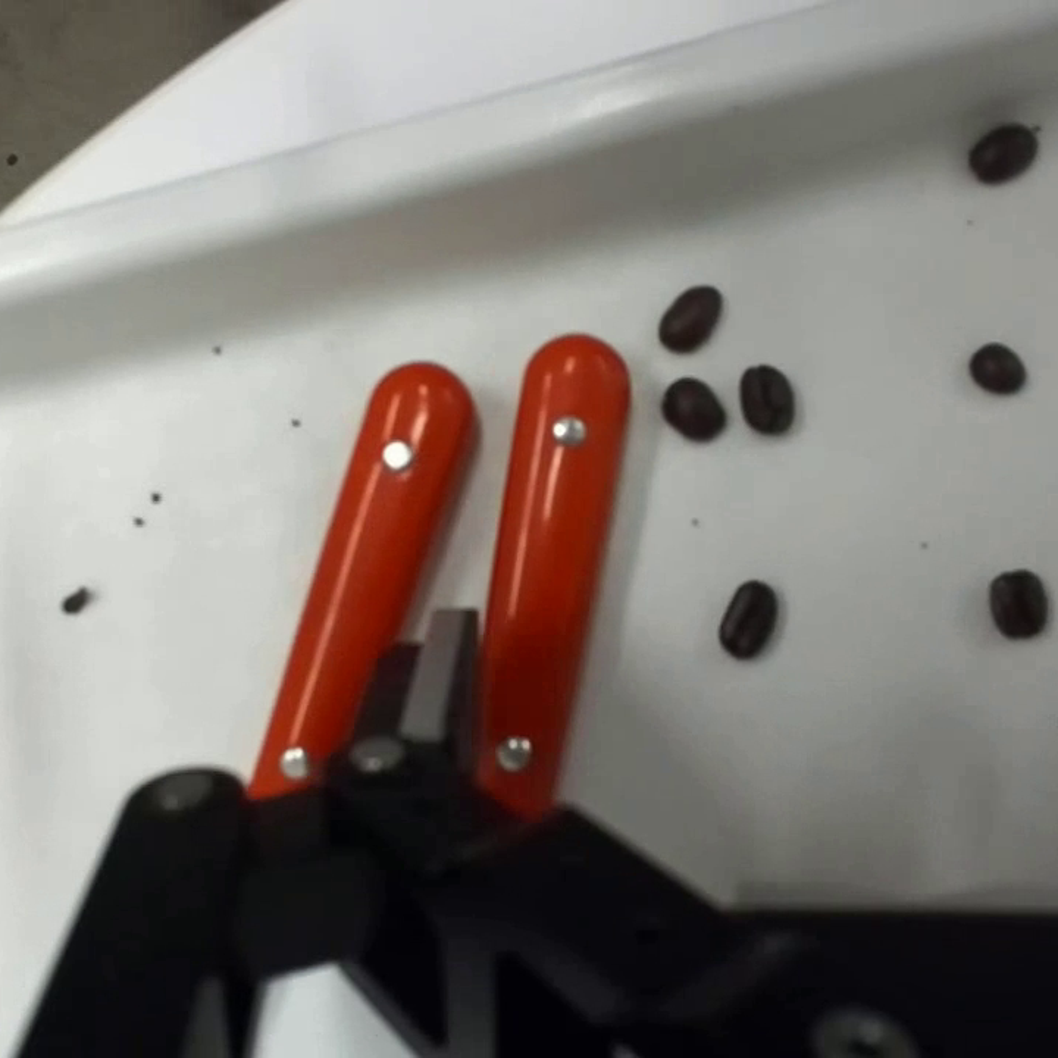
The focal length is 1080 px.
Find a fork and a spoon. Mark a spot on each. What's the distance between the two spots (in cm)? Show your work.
Fork: at (554, 559), depth: about 16.6 cm
Spoon: at (371, 573), depth: about 16.7 cm
Offset in the image plane: about 2.9 cm
Depth offset = 16.7 - 16.6 = 0.1 cm
Total distance = sqrt(offset in the image plane^2 + depth offset^2) = sqrt(2.9^2 + 0.1^2) = 2.9 cm
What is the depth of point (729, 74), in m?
0.157
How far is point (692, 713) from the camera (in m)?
0.170
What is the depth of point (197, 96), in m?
0.189
